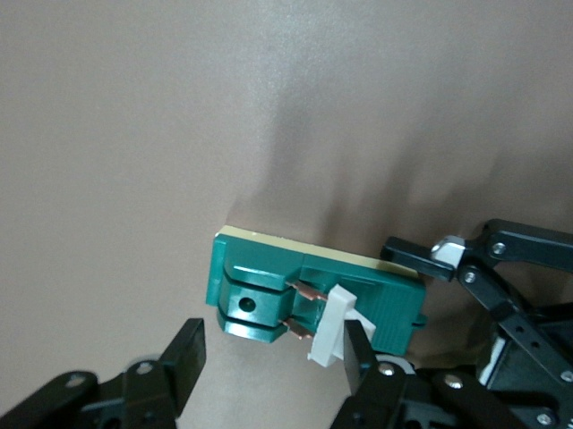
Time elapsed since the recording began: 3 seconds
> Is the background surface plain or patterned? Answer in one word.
Plain
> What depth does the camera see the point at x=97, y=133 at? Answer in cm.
Its depth is about 20.9 centimetres.
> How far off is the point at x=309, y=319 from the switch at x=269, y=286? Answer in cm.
Around 3.5 centimetres.
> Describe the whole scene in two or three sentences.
A green plastic device with copper-coloured metal contacts, a white plastic part and a pale yellow edge sits against a plain beige-grey surface. Black mechanical gripper parts with metal screws reach in from the bottom and right. Soft shadows fall on the surface above and to the right of the device.
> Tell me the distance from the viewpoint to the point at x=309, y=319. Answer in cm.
19.0 centimetres.
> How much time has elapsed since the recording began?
3 seconds
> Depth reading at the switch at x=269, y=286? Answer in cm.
It's 17.2 centimetres away.
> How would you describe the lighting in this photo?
The lighting is dim and uneven, with soft shadows on the surface.
